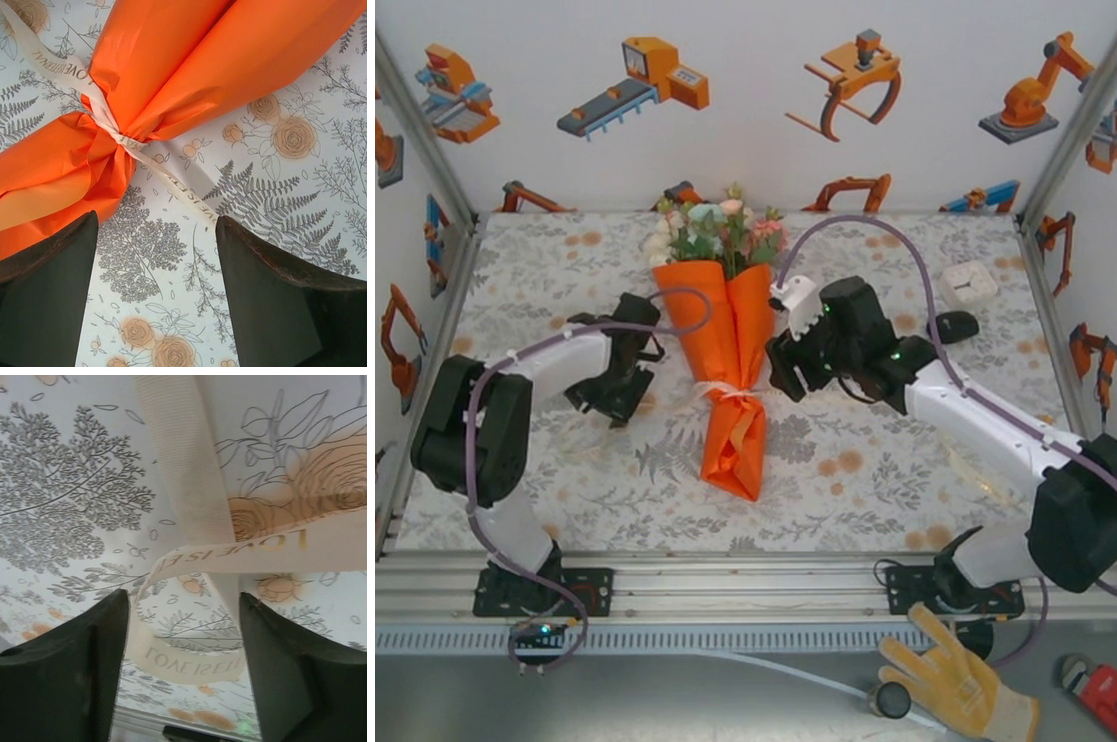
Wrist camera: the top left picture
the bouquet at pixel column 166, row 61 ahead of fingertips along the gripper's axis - 125 millimetres.
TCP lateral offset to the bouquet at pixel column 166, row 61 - Right 6 millimetres.
